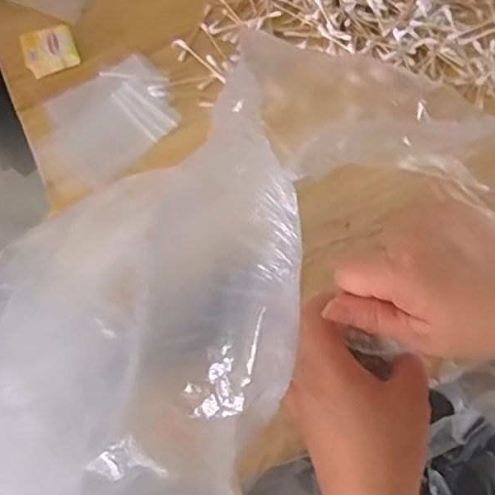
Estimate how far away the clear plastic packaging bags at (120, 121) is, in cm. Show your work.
Endpoints: (47, 146), (168, 79)
True span ≈ 12.5 cm
Span in the image = √((168 - 47)² + (146 - 79)²) = 138 px
Focal length ≈ 620 px
Depth = focal length · true span / span in the image = 620 · 12.5 / 138 = 56.2 cm
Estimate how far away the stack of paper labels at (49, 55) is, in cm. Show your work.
Endpoints: (23, 59), (74, 41)
True span ≈ 5.1 cm
Span in the image = √((74 - 23)² + (59 - 41)²) = 54 px
Depth = focal length · true span / span in the image = 620 · 5.1 / 54 = 58.6 cm
